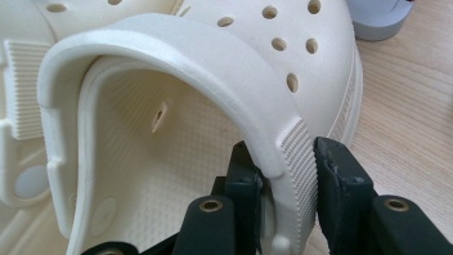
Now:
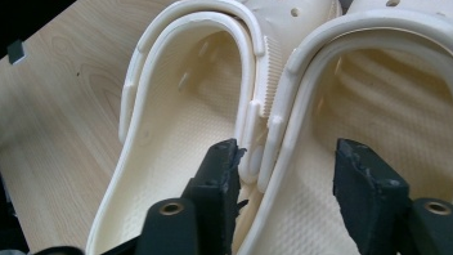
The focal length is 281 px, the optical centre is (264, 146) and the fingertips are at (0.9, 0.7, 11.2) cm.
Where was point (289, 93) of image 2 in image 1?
[58, 130]
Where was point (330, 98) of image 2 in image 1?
[177, 104]
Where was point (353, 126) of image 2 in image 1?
[203, 136]
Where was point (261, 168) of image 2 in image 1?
[58, 217]
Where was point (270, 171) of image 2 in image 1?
[71, 219]
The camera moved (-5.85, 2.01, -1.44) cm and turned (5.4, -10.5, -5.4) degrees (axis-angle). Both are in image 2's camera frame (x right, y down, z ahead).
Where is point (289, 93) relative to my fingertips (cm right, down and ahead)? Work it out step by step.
Same point in image 1: (58, 130)
Lens distortion: small
Corrected for the turn = (58, 130) rotated by (-5.4, 10.5, 5.4) degrees = (130, 142)
Disparity in x = 130 - 289 = -159 px
Pixels from centre = 130 - 264 = -134 px
Depth = (focal length * move right - pixels from centre * move ahead) / disparity = (281 * (-5.85) - (-134) * (-1.44)) / (-159) = (-1643.85 - 192.96) / (-159) = -1836.81 / (-159) = 11.6 cm
Right of the camera = (x - centre x) * depth / focal length = (289 - 264) * 11.6 / 281 = 1.0 cm
Down from the camera = (y - centre y) * depth / focal length = (93 - 146) * 11.6 / 281 = -2.2 cm
From the fingertips = (right, down, depth) - fingertips = (1.0, -2.2, 11.6) - (0.9, 0.7, 11.2) = (0.1, -2.9, 0.4) cm
Between the fingers? no
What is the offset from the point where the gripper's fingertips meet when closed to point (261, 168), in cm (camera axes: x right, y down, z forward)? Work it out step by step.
Same point in image 1: (58, 217)
Lens distortion: small
Corrected for the turn = (58, 217) rotated by (-5.4, 10.5, 5.4) degrees = (119, 221)
Disparity in x = 119 - 261 = -142 px
Pixels from centre = 119 - 264 = -145 px
Depth = (focal length * move right - pixels from centre * move ahead) / disparity = (281 * (-5.85) - (-145) * (-1.44)) / (-142) = (-1643.85 - 208.8) / (-142) = -1852.65 / (-142) = 13.0 cm
Right of the camera = (x - centre x) * depth / focal length = (261 - 264) * 13.0 / 281 = -0.1 cm
Down from the camera = (y - centre y) * depth / focal length = (168 - 146) * 13.0 / 281 = 1.0 cm
From the fingertips = (right, down, depth) - fingertips = (-0.1, 1.0, 13.0) - (0.9, 0.7, 11.2) = (-1.0, 0.3, 1.8) cm
Between the fingers? no
